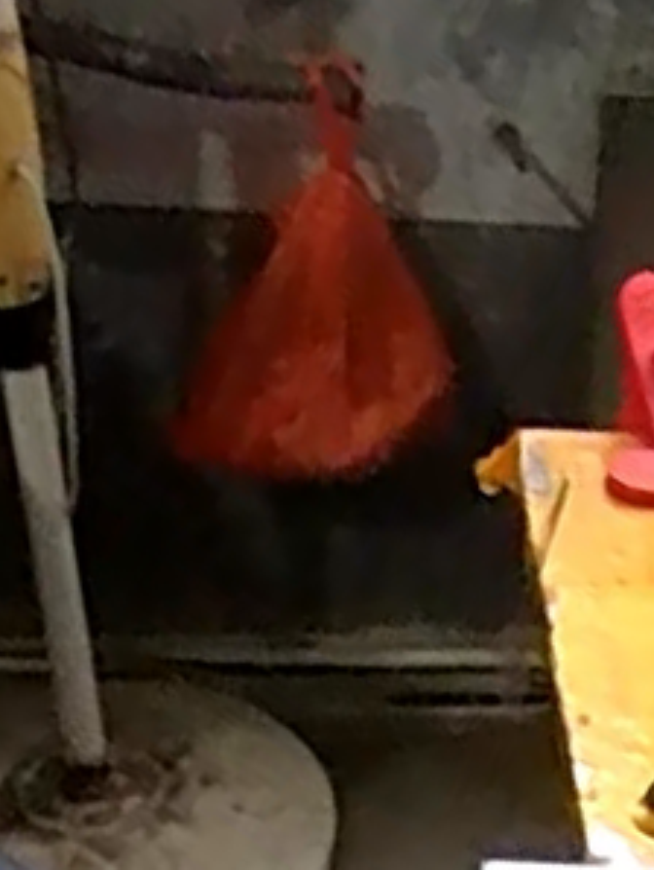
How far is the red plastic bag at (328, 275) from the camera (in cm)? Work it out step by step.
Opposite edges: (352, 60), (203, 465)
Physical span ≈ 37.1 cm
Span in pixels = √((352 - 203)² + (465 - 60)²) = 432 px
Focal length ≈ 1760 px
Distance = focal length · physical span / span in pixels = 1760 · 37.1 / 432 = 151.1 cm
